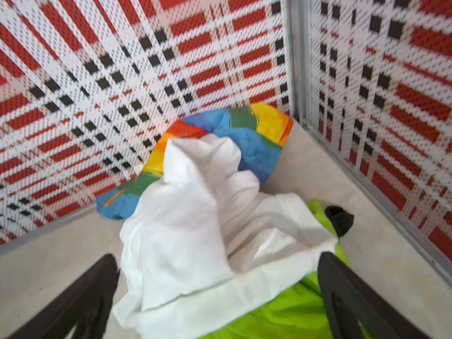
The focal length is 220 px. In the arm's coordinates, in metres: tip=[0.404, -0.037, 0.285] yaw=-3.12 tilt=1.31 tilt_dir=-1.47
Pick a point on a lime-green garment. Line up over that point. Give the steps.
Lime-green garment: at (292, 318)
Spot straight below the gripper: (270, 335)
Offset right in the image ≈ 0.023 m
Offset up in the image ≈ 0.012 m
Image right, in the arm's axes = (cos(yaw), sin(yaw)) = (cos(-3.12), sin(-3.12)) = (-1.000, -0.022)
Image up, in the arm's axes = (-sin(yaw), cos(yaw)) = (0.022, -1.000)
Move = offset right × image right + offset up × image up = 0.023 × (-1.000, -0.022) + 0.012 × (0.022, -1.000) = (-0.023, -0.013) m
Goal = tip + move = (0.404, -0.037) + (-0.023, -0.013) = (0.381, -0.050) m
Distance to move = √((-0.023)² + (-0.013)²) = 0.026 m
Lined up before moving (within 0.02 m)? 0.026 ≥ 0.02, so no
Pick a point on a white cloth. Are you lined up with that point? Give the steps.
White cloth: at (221, 244)
Spot straight below the gripper: (270, 335)
Offset right in the image ≈ -0.032 m
Offset up in the image ≈ 0.064 m
Image right, in the arm's axes = (cos(yaw), sin(yaw)) = (cos(-3.12), sin(-3.12)) = (-1.000, -0.022)
Image up, in the arm's axes = (-sin(yaw), cos(yaw)) = (0.022, -1.000)
Move = offset right × image right + offset up × image up = -0.032 × (-1.000, -0.022) + 0.064 × (0.022, -1.000) = (0.033, -0.063) m
Goal = tip + move = (0.404, -0.037) + (0.033, -0.063) = (0.437, -0.100) m
Distance to move = √(0.033² + (-0.063)²) = 0.071 m
Lined up (within 0.02 m)? 0.071 ≥ 0.02, so no
